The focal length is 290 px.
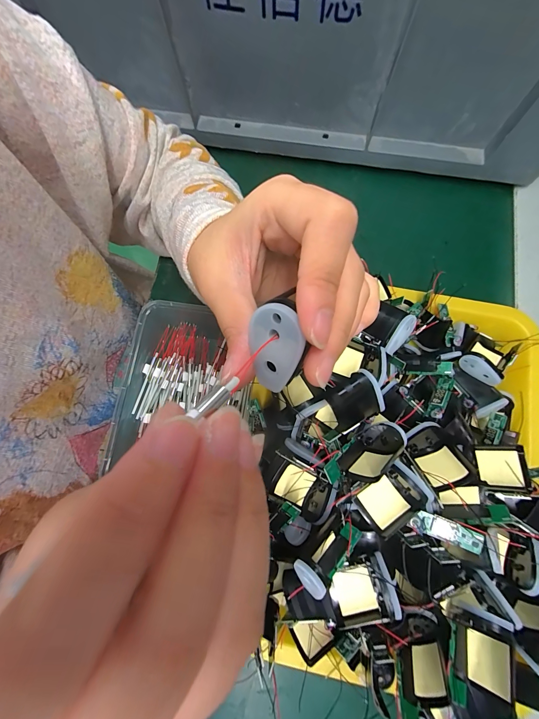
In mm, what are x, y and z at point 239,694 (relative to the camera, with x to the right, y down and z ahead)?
(-26, 288, 250)

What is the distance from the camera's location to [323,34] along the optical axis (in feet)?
0.801

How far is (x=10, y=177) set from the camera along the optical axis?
0.565 ft

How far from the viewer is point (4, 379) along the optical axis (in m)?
0.177

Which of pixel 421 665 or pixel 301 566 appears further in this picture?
pixel 421 665

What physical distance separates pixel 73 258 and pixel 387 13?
1.027ft

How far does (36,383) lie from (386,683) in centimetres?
32.9

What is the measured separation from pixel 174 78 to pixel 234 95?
6.2 cm

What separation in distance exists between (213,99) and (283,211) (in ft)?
1.042

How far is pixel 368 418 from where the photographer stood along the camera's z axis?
0.217 metres

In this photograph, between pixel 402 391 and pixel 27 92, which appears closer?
pixel 27 92

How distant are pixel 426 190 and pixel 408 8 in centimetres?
16.1

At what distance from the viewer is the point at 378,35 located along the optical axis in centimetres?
24.3

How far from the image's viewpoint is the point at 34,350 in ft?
0.639

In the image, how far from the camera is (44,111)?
6.81 inches

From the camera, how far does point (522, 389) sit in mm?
273

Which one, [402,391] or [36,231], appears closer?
[36,231]

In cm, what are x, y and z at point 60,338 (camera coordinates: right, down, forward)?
(-14.9, -1.5, 20.7)

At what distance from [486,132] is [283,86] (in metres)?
0.213

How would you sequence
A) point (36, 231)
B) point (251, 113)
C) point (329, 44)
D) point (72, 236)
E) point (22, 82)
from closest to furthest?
1. point (22, 82)
2. point (36, 231)
3. point (72, 236)
4. point (329, 44)
5. point (251, 113)

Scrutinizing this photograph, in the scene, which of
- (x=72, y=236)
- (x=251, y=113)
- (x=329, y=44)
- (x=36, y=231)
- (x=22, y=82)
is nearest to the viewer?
(x=22, y=82)

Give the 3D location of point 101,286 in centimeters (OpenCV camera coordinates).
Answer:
(-14.4, -6.3, 25.1)

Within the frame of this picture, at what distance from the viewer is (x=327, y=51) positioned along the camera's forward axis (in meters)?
0.255
